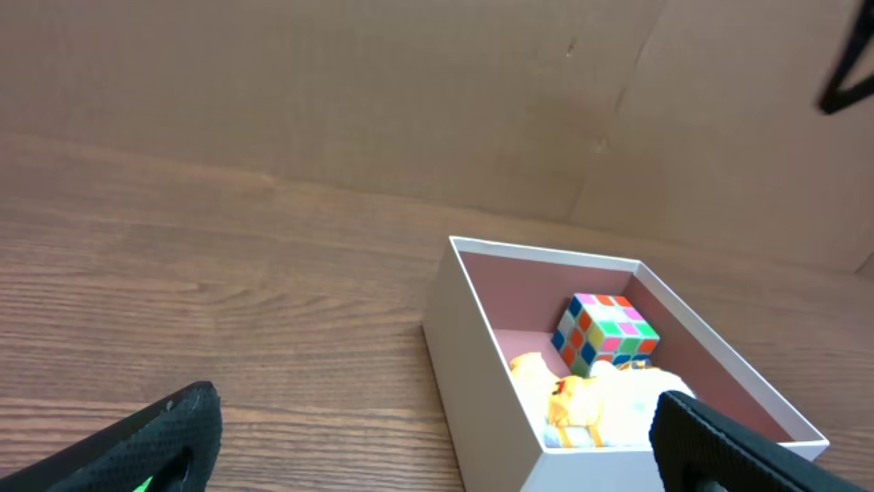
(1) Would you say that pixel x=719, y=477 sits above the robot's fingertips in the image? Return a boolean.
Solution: False.
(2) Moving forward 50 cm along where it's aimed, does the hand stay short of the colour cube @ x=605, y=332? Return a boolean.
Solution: false
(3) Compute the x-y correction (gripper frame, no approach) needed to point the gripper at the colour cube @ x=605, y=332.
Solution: The gripper should go 135 mm to the right and 146 mm down.
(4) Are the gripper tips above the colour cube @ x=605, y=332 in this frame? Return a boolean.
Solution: False.
